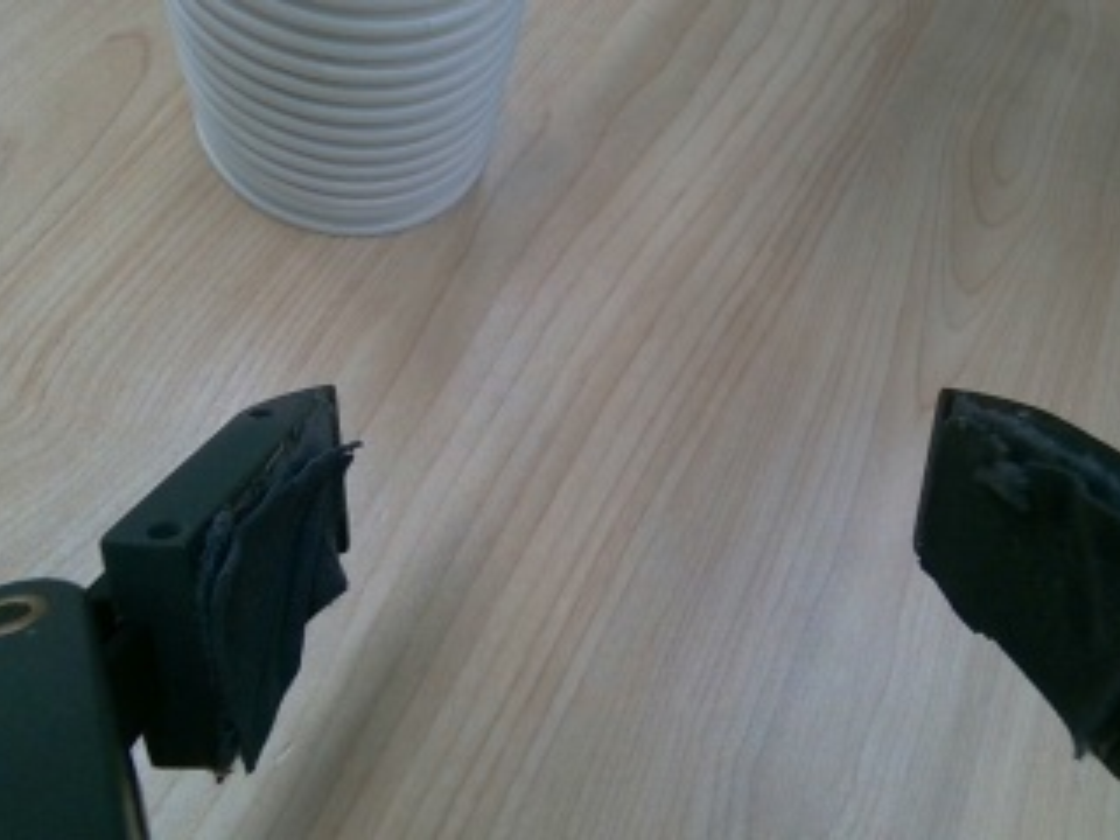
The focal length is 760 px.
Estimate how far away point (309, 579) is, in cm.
9.1
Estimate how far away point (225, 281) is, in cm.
17.0
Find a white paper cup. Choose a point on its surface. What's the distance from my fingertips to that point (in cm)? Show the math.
Where the fingertips would meet: at (621, 470), depth: about 11.4 cm
White paper cup: at (348, 92), depth: about 14.3 cm
Forward = object depth - fingertip depth = 14.3 - 11.4 = 2.9 cm
Right of the fingertips: about -4.9 cm
Down from the fingertips: about -6.9 cm
Distance = sqrt(forward^2 + right^2 + down^2) = sqrt(2.9^2 + (-4.9)^2 + (-6.9)^2) = 8.9 cm
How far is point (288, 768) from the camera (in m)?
0.138
